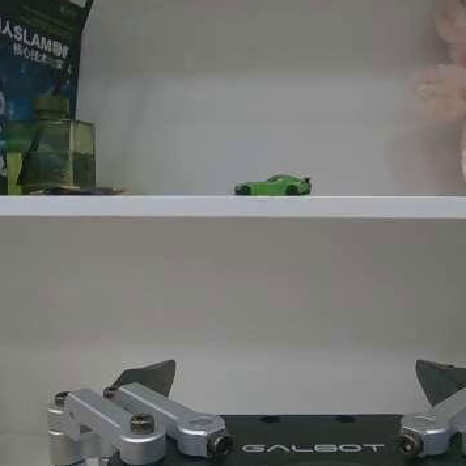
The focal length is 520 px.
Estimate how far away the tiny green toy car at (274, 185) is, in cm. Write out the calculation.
Actual size ≈ 7.8 cm
Opposite edges: (237, 185), (310, 185)
Apparent size = 310 − 237 = 73 px
Depth = focal length × actual size ÷ apparent size = 520 × 7.8 ÷ 73 = 55.6 cm
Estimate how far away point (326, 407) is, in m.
0.707
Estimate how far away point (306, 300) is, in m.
0.695
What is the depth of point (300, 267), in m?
0.693
